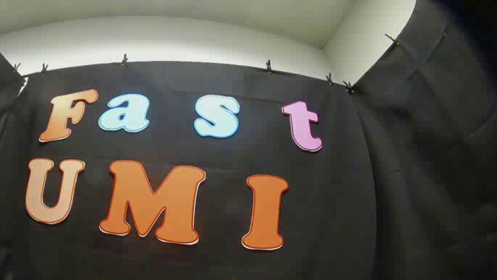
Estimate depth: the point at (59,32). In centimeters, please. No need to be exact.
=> 164 centimeters
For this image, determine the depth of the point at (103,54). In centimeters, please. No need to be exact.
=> 155 centimeters
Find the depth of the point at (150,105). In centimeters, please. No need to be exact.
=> 106 centimeters
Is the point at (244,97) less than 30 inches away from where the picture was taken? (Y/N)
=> N
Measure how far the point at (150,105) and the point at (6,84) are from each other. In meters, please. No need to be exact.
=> 1.10 meters
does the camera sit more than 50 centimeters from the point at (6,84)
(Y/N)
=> Y
